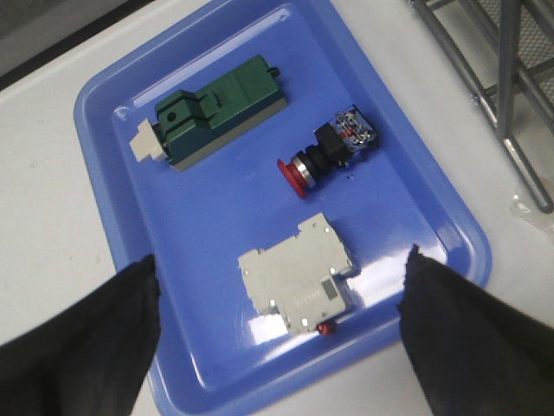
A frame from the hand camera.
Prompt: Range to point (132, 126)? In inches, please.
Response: approx. 16.8 in

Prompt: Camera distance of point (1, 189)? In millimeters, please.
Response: approx. 464 mm

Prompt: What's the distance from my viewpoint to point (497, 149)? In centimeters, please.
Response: approx. 31.9 cm

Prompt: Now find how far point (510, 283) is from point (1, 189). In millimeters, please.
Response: approx. 494 mm

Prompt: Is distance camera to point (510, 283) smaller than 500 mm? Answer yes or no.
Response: yes

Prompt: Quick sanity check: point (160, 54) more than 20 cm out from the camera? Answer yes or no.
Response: yes

